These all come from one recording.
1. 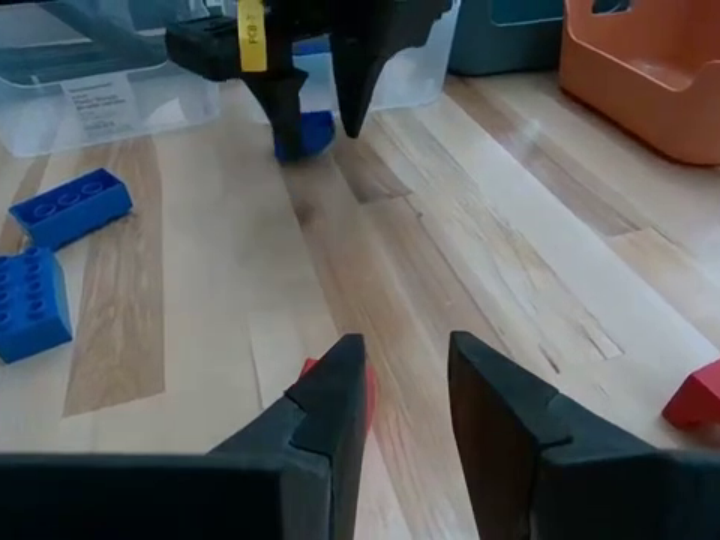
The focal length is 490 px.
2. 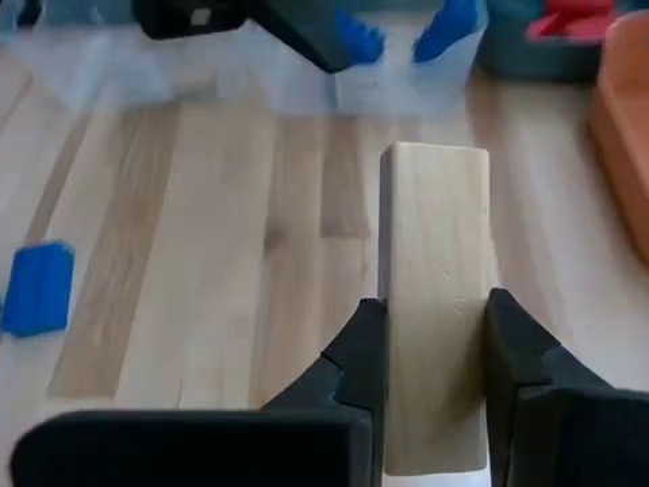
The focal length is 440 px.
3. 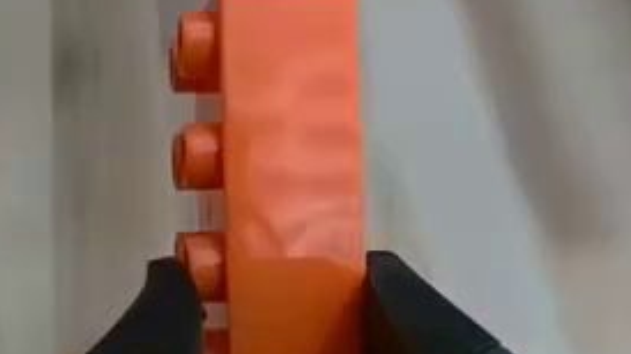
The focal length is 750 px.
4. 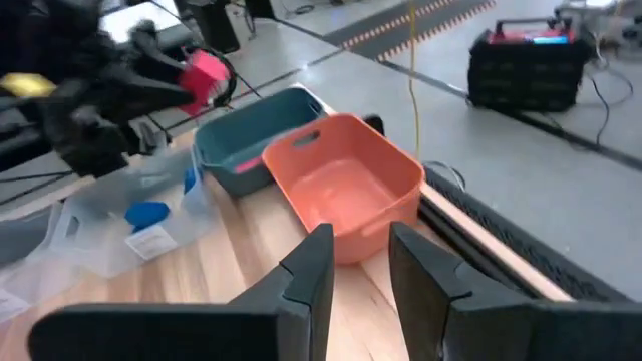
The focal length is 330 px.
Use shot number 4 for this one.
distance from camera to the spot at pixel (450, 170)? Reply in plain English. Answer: Estimated at 1658 mm.
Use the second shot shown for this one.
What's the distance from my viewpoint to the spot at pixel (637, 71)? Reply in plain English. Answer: Roughly 350 mm.
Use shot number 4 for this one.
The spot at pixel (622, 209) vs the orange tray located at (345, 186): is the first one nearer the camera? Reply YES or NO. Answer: NO
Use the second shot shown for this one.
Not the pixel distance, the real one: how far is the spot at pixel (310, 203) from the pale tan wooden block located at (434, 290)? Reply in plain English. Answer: It comes to 265 mm.
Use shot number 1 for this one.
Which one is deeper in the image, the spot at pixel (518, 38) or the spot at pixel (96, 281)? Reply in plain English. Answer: The farther one is the spot at pixel (518, 38).
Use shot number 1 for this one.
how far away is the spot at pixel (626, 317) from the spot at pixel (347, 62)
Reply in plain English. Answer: They're about 241 mm apart.
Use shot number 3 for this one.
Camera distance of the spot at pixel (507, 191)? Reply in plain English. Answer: Estimated at 303 mm.
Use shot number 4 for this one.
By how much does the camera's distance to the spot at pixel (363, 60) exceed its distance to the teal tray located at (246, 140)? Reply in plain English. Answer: I'd say 2266 mm.
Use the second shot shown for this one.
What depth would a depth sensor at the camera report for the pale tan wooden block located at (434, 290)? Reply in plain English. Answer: I'd say 99 mm.
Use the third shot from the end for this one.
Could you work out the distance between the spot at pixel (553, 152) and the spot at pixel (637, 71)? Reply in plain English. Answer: Around 100 mm, point to point.
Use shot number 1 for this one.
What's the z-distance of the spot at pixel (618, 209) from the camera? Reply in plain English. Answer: The depth is 324 mm.
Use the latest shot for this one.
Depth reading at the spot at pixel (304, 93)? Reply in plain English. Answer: Roughly 577 mm.
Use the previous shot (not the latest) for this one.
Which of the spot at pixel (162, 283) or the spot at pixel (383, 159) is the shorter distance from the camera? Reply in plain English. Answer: That would be the spot at pixel (162, 283).
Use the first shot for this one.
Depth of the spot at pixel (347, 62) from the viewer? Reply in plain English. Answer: 341 mm, roughly.
